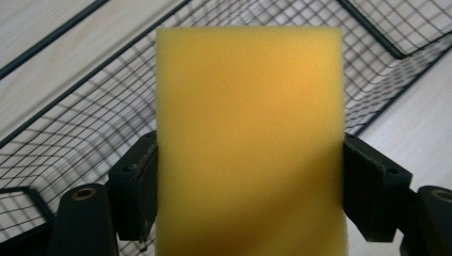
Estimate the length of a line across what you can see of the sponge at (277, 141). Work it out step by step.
Real size ≈ 6.4 cm
Opposite edges: (158, 141), (342, 141)
Size in pixels = 342 - 158 = 184 px
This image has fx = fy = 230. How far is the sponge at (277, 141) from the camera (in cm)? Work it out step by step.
Depth = focal length × real size / size in pixels = 230 × 6.4 / 184 = 8.0 cm
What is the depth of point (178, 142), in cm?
7.9
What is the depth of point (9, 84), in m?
0.234
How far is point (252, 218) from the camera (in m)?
0.078
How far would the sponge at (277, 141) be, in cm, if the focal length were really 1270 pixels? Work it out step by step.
Depth = focal length × real size / size in pixels = 1270 × 6.4 / 184 = 44.2 cm
